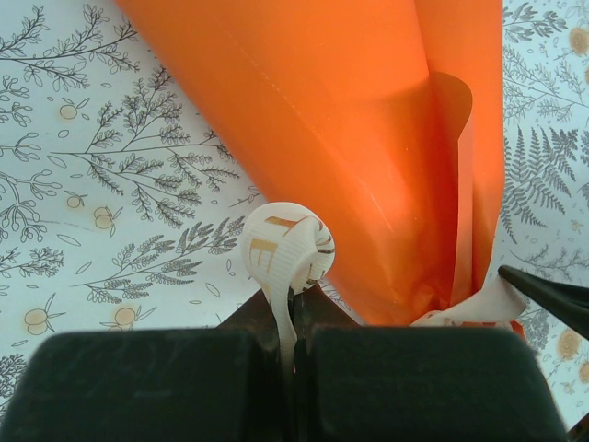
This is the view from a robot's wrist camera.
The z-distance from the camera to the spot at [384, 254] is 19.2 centimeters.
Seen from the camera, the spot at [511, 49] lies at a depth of 34.0 centimeters.
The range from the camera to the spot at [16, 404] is 3.0 centimeters.
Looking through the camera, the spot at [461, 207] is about 19.2 centimeters away.
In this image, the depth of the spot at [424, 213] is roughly 19.6 centimeters.
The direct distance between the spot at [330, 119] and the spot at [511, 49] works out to 27.7 centimeters.
